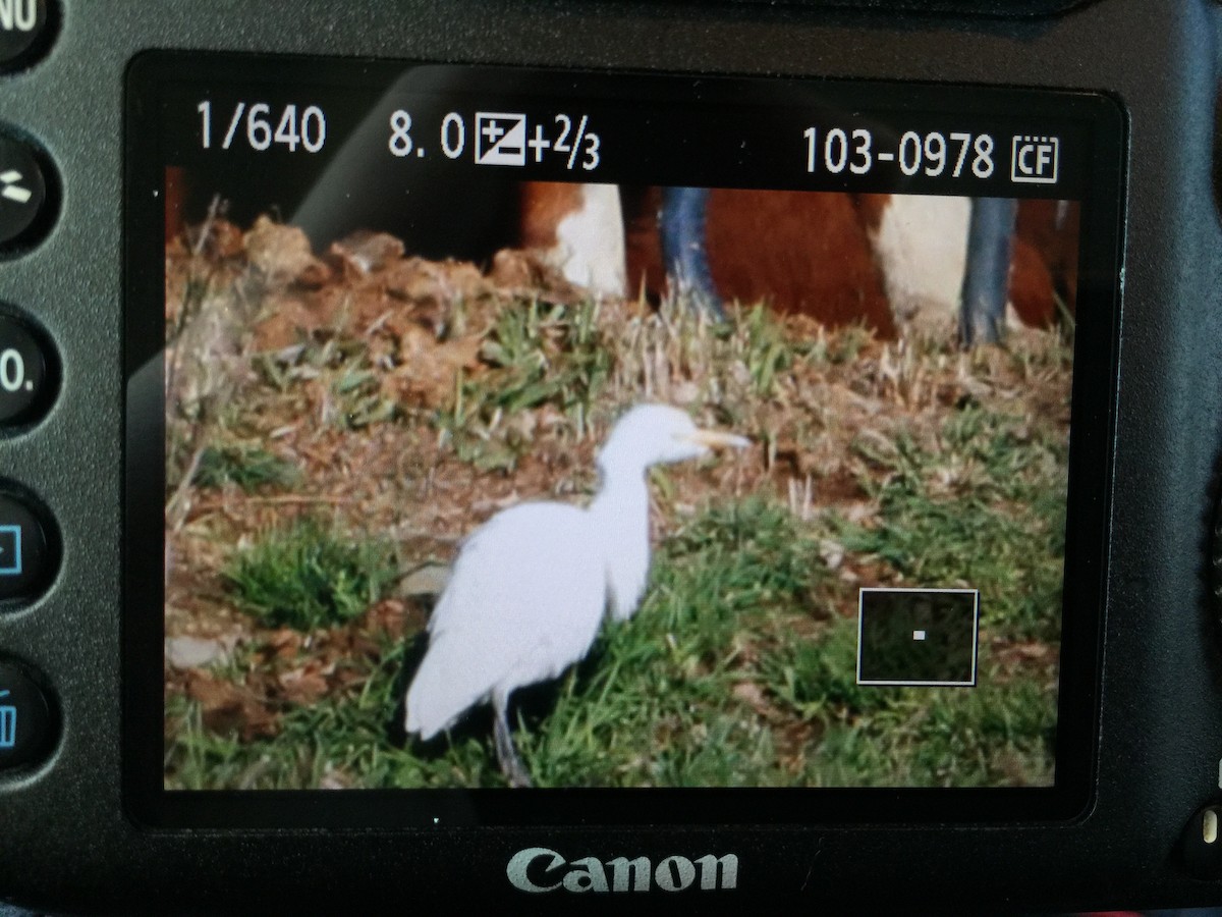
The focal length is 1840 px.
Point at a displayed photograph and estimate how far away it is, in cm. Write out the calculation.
Location: (617, 491)
Edge pixels: (165, 497), (1063, 479)
Span in pixels = sqrt((1063 - 165)^2 + (497 - 479)^2) = 898 px
Actual span ≈ 6.0 cm
Distance = focal length * actual span / span in pixels = 1840 * 6.0 / 898 = 12.3 cm
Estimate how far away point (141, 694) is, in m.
0.122
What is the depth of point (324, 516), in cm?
12.1
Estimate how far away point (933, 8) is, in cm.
12.2
